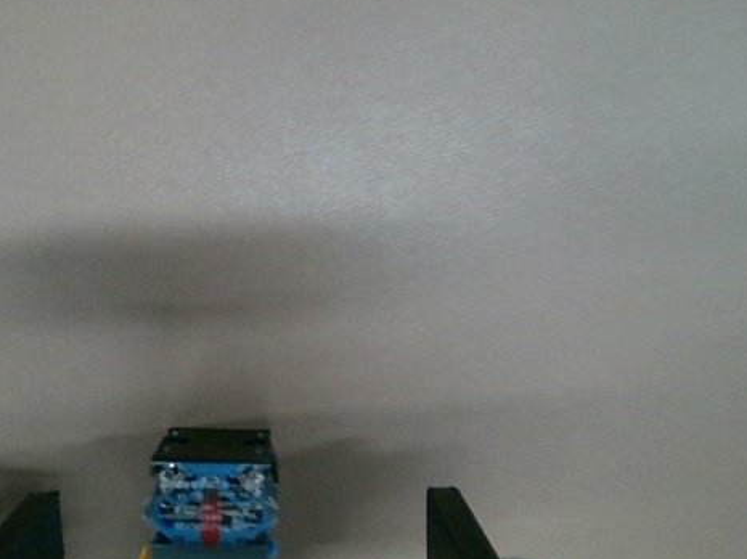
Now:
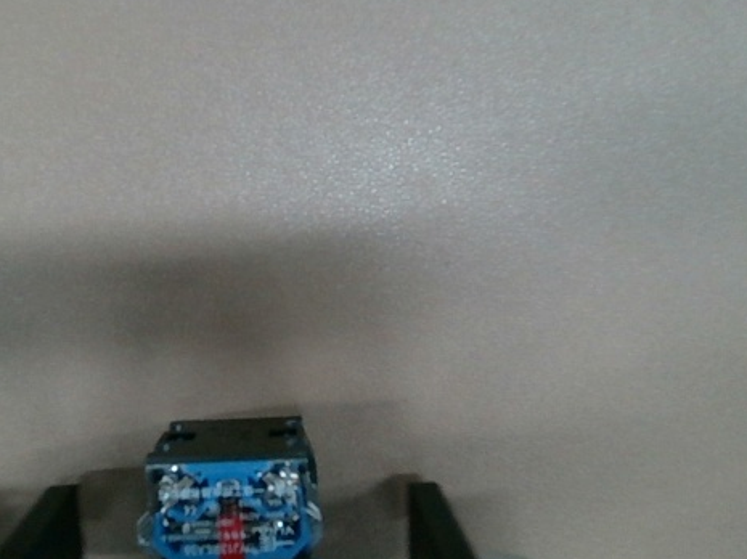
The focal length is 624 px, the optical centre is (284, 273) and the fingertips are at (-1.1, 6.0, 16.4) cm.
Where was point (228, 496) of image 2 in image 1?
[210, 488]
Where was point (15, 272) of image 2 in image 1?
[41, 268]
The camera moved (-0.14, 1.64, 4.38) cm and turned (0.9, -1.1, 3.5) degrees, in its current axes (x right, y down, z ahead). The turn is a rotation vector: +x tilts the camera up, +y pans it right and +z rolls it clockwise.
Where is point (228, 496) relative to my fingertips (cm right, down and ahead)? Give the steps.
Match in image 1: (210, 488)
Lens distortion: small
Corrected for the turn = (210, 488) rotated by (-0.9, 1.1, -3.5) degrees = (235, 502)
Parallax in x = 235 - 228 = 7 px, too small to triangulate
Depth ≈ 12.9 cm
Right of the camera = (x - centre x) * depth / focal length = (228 - 284) * 12.9 / 624 = -1.2 cm
Down from the camera = (y - centre y) * depth / focal length = (496 - 273) * 12.9 / 624 = 4.6 cm
From the fingertips = (right, down, depth) - fingertips = (-1.2, 4.6, 12.9) - (-1.1, 6.0, 16.4) = (-0.1, -1.4, -3.5) cm
Between the fingers? maybe
